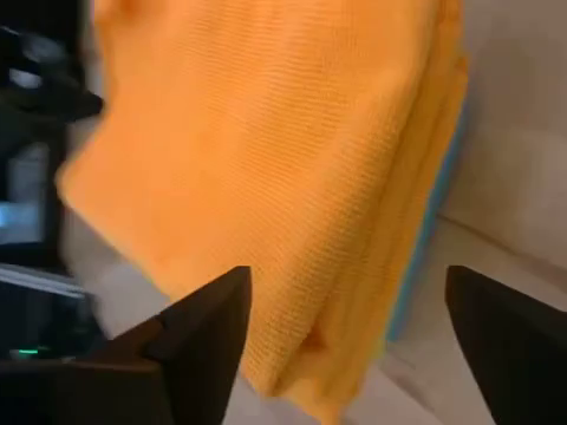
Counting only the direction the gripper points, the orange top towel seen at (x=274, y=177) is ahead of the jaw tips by 4.3 cm.
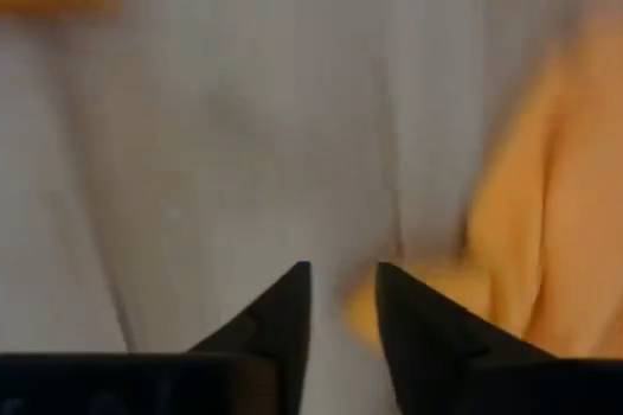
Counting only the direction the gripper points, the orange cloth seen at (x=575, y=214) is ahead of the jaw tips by 8.8 cm.
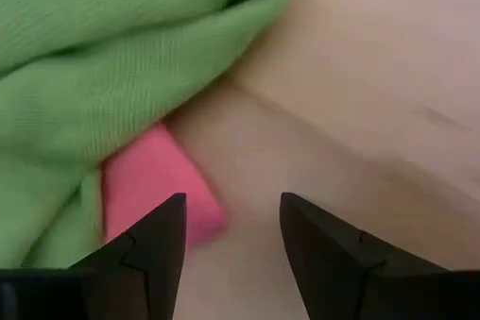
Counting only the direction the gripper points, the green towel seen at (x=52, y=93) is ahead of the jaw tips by 2.1 cm.
